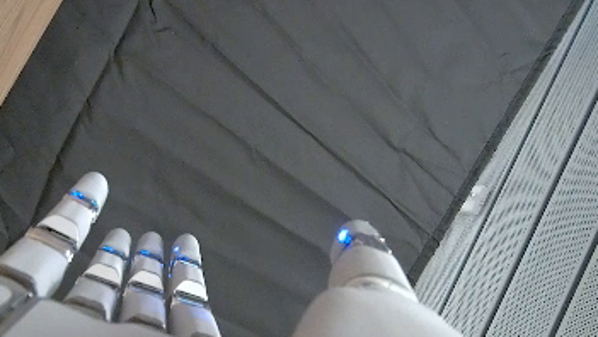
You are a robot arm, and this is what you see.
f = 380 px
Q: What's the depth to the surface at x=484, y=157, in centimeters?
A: 96.7
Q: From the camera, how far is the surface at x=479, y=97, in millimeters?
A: 951
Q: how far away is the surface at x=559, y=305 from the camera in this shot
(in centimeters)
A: 127.1
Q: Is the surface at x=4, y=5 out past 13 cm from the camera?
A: Yep.
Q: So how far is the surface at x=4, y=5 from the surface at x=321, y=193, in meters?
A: 0.582
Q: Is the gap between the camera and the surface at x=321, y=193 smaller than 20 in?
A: Nope.
